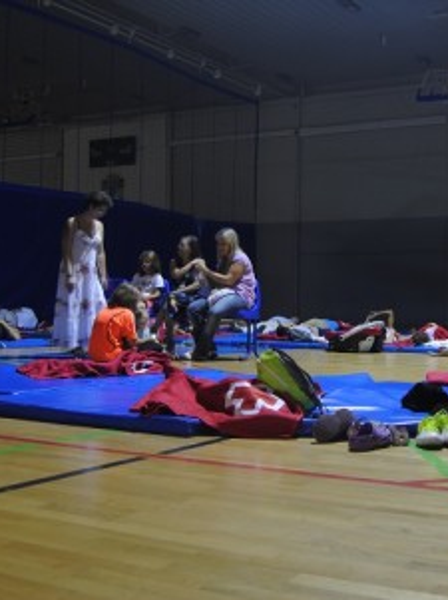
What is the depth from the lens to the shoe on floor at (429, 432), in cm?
348.8
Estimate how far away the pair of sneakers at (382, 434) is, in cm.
353.5
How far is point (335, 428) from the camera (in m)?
3.65
